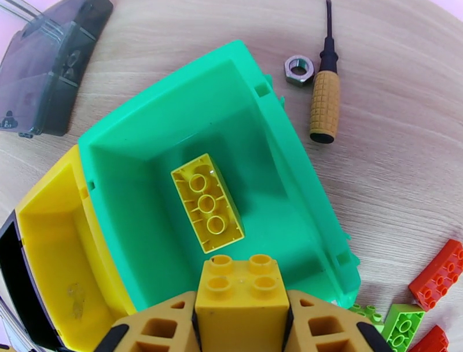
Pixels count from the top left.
Input: If a robot misplaced the nut at x=300, y=70 onto the yellow lego at x=211, y=211's location, which direction in the image fixes it, right or left? Answer in JSON.
Output: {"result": "right"}
Input: If a vertical line swept across the image from left to right, which would it hit last: the nut at x=300, y=70 or the yellow lego at x=211, y=211? Answer in JSON.
Output: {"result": "the nut"}
